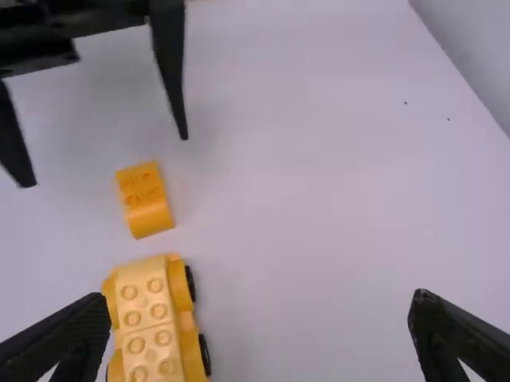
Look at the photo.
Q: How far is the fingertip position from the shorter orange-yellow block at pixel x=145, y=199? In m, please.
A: 0.169 m from the fingertips.
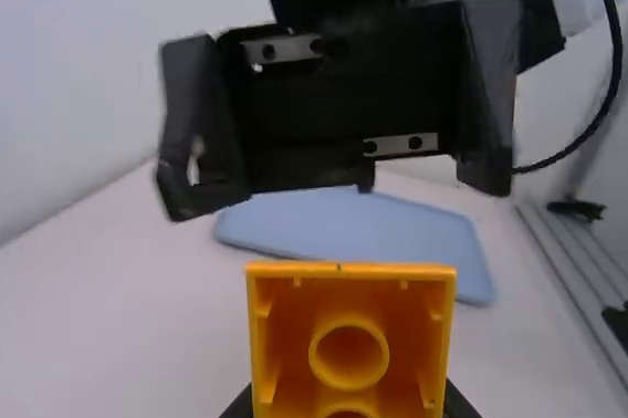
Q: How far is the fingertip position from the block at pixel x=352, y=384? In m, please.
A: 0.024 m from the fingertips.
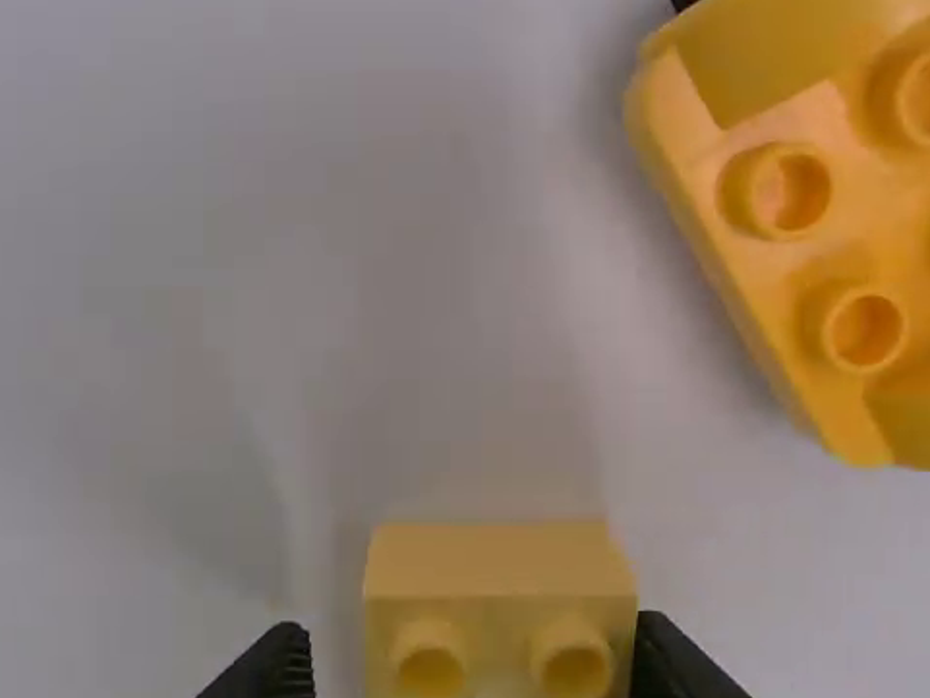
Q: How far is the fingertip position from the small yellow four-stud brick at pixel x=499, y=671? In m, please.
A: 0.010 m from the fingertips.
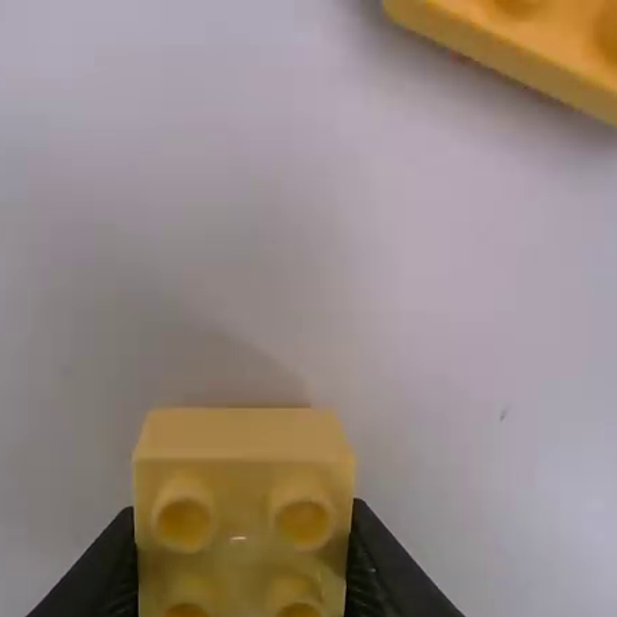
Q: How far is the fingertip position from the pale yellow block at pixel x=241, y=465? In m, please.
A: 0.023 m from the fingertips.
